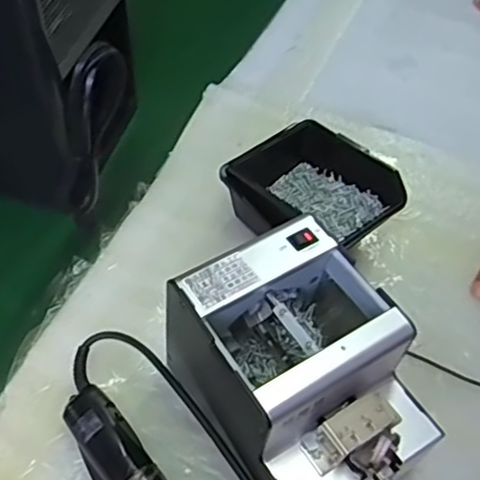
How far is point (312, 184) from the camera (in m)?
0.584
